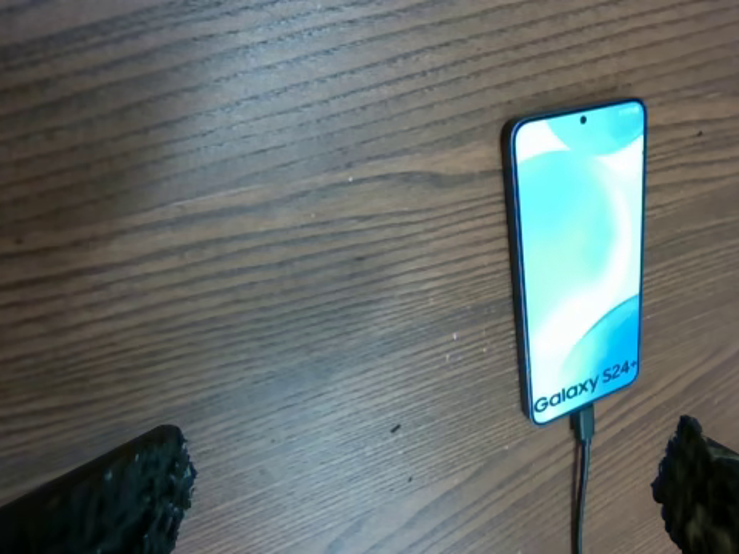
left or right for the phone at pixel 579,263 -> From what I can see, right.
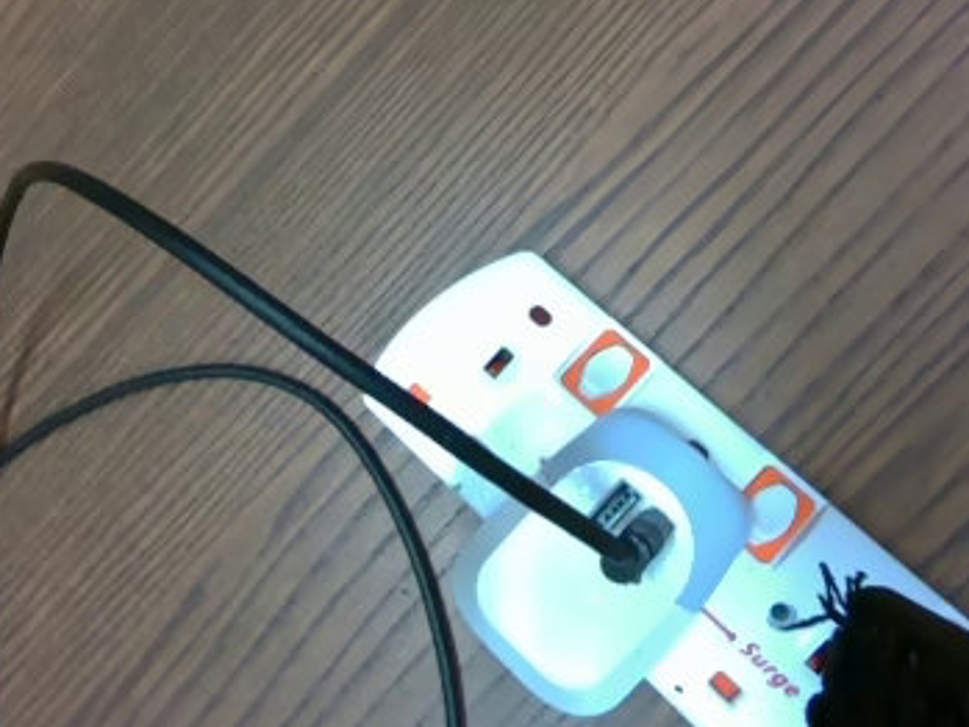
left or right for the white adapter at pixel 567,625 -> From what I can see, right.
